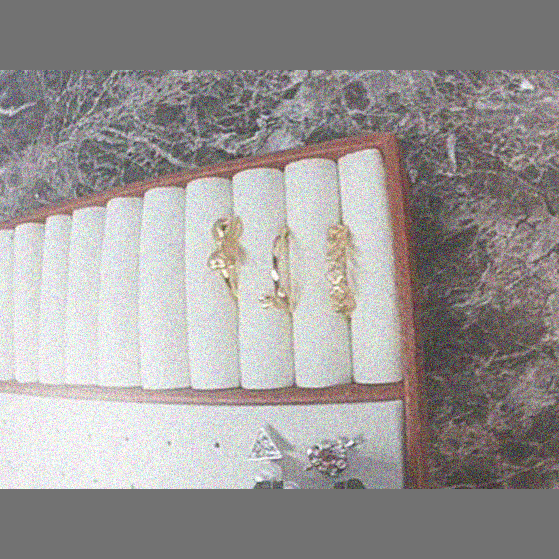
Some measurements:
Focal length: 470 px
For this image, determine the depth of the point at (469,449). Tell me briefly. Roughly 11.1 centimeters.
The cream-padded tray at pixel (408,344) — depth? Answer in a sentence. The depth is 10.1 centimeters.
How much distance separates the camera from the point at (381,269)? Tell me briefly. Approximately 10.5 centimeters.
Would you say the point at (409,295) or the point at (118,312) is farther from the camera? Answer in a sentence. I think the point at (118,312).
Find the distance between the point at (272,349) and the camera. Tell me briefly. Approximately 11.2 centimeters.
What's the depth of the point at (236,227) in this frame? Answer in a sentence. It's roughly 11.9 centimeters from the lens.
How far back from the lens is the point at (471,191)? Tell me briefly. Estimated at 12.0 centimeters.
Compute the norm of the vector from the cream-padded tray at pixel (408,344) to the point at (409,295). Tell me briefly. roughly 1.1 centimeters
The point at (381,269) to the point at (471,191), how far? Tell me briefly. 3.9 centimeters or so.
